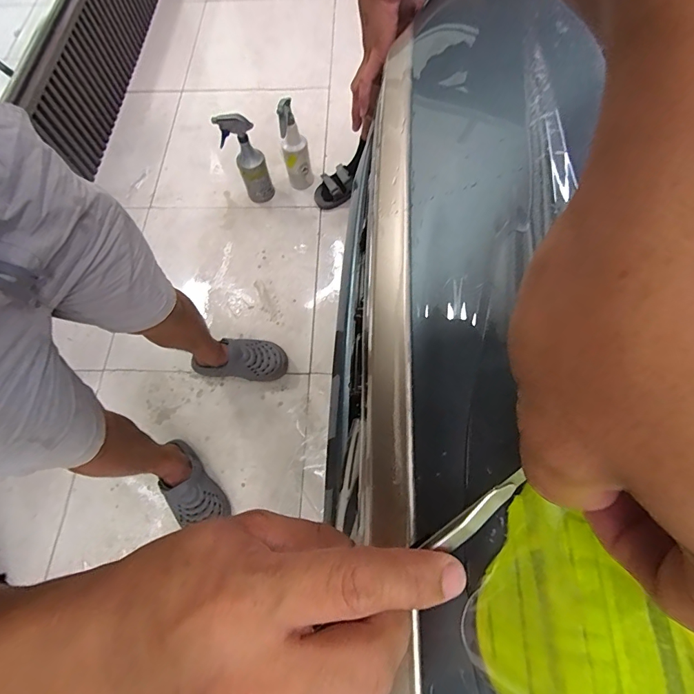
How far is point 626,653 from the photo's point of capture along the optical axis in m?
0.122

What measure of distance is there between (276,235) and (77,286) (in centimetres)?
83.0

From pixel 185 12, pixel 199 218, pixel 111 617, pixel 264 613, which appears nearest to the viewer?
pixel 264 613

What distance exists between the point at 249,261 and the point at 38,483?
827mm

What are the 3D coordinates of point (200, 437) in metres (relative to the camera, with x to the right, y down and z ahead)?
(-0.404, 0.248, 1.094)

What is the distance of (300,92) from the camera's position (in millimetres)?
1638

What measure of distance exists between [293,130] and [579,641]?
139.2 centimetres

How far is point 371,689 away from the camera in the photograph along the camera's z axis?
4.99 inches

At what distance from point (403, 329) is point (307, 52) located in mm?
2039

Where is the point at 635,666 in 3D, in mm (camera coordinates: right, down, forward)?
(87, 97, 120)

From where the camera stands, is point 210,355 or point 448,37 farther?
point 210,355

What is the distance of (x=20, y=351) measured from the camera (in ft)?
1.630

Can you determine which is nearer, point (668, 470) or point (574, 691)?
point (668, 470)

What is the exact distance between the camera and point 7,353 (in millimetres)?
483

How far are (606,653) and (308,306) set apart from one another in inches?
44.19

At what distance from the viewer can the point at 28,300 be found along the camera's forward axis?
18.43 inches

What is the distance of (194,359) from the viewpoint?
1115mm

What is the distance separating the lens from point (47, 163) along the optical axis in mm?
496

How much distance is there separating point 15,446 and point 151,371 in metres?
0.642

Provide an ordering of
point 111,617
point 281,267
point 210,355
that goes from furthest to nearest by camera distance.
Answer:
point 281,267 → point 210,355 → point 111,617

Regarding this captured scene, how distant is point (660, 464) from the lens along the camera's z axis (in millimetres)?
61

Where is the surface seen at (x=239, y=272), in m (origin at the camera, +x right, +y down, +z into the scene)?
(-0.340, -0.235, 1.254)

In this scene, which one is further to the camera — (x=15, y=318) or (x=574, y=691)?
(x=15, y=318)
